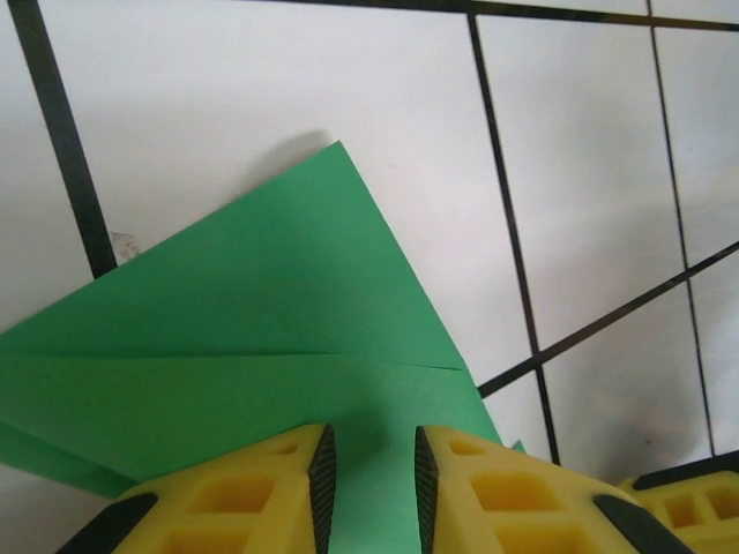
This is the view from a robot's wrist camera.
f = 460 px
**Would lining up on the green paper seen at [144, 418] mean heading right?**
no

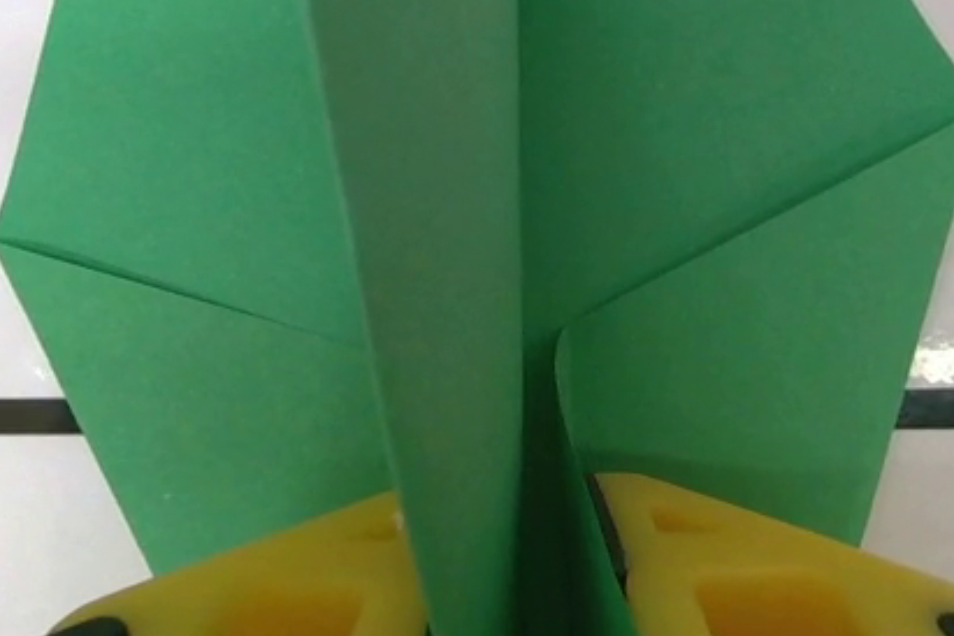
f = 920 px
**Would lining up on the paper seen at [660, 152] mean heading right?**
yes

